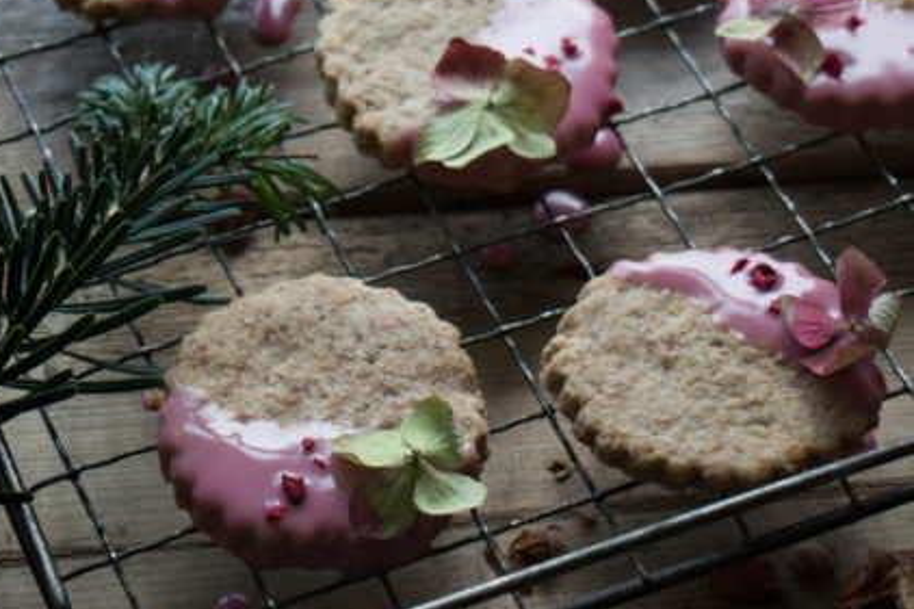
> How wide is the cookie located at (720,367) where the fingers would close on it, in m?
The physical width of the cookie located at (720,367) comes out to 0.064 m.
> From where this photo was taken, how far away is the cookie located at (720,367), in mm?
The cookie located at (720,367) is at a depth of 572 mm.
